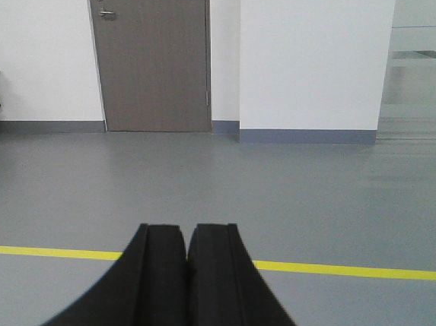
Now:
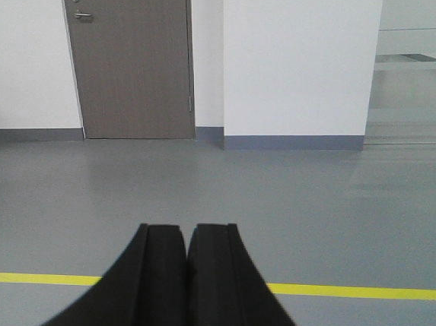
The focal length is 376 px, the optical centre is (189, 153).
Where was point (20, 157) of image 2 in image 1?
[46, 147]
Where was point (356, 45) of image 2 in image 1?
[370, 42]
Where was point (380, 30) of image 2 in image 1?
[395, 27]
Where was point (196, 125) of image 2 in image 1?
[213, 118]
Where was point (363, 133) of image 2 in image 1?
[375, 128]
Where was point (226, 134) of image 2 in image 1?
[241, 127]
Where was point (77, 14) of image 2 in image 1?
[101, 12]
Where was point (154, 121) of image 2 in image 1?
[173, 115]
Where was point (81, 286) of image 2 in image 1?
[105, 260]
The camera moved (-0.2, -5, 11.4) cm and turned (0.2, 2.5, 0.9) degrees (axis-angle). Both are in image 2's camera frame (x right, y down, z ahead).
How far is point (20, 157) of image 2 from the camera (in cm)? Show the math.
Match in image 1: (46, 147)
Lens distortion: small
Without the rotation = (46, 147) rotated by (-0.2, -2.5, -0.9) degrees = (27, 151)
Parallax in x = 27 - 20 = 7 px, too small to triangulate
Estimated depth ≈ 280.1 cm
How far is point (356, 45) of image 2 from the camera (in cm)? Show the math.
Match in image 1: (370, 42)
Lens distortion: small
Without the rotation = (370, 42) rotated by (-0.2, -2.5, -0.9) degrees = (348, 43)
Parallax in x = 348 - 356 = -8 px, too small to triangulate
Estimated depth ≈ 239.8 cm
